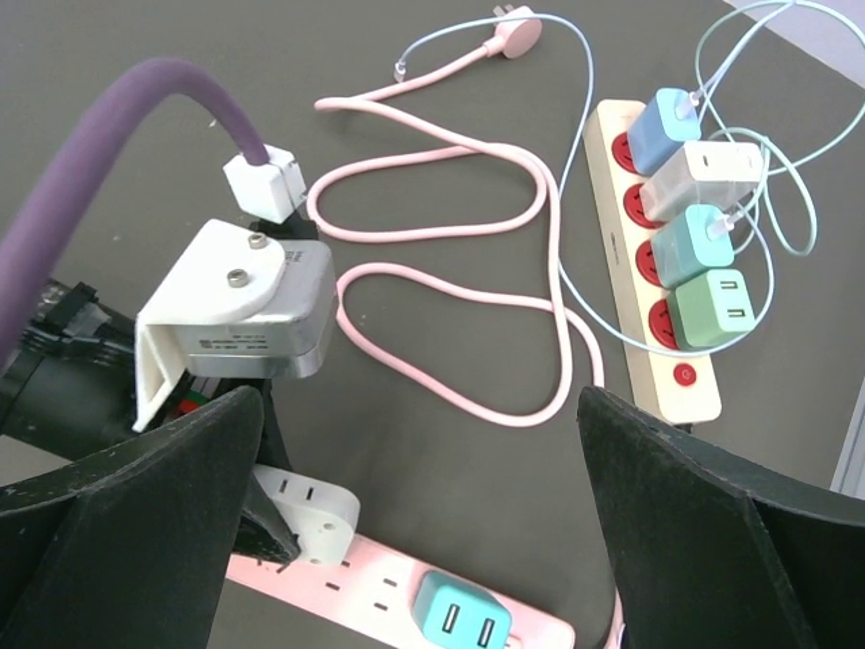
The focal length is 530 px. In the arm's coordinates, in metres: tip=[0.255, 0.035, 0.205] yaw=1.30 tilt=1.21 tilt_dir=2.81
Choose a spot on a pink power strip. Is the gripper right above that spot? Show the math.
Pink power strip: at (365, 594)
Spot straight below the gripper: (369, 461)
Error right in the image ≈ -0.001 m
Error up in the image ≈ -0.072 m
Image right, in the arm's axes = (cos(yaw), sin(yaw)) = (cos(1.30), sin(1.30)) = (0.267, 0.964)
Image up, in the arm's axes = (-sin(yaw), cos(yaw)) = (-0.964, 0.267)
Move = error right · image right + error up · image up = -0.001 · (0.267, 0.964) + (-0.072) · (-0.964, 0.267) = (0.069, -0.020) m
Goal = tip + move = (0.255, 0.035) + (0.069, -0.020) = (0.324, 0.015) m
Length of the move = √(0.069² + (-0.020)²) = 0.072 m
Lined up (within 0.02 m)? 0.072 ≥ 0.02, so no
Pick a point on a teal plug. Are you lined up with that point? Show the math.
Teal plug: at (685, 250)
Spot straight below the gripper: (369, 461)
Error right in the image ≈ 0.190 m
Error up in the image ≈ 0.127 m
Image right, in the arm's axes = (cos(yaw), sin(yaw)) = (cos(1.30), sin(1.30)) = (0.267, 0.964)
Image up, in the arm's axes = (-sin(yaw), cos(yaw)) = (-0.964, 0.267)
Move = error right · image right + error up · image up = 0.190 · (0.267, 0.964) + 0.127 · (-0.964, 0.267) = (-0.072, 0.217) m
Goal = tip + move = (0.255, 0.035) + (-0.072, 0.217) = (0.183, 0.252) m
Length of the move = √((-0.072)² + 0.217²) = 0.229 m
Lined up (within 0.02 m)? 0.229 ≥ 0.02, so no
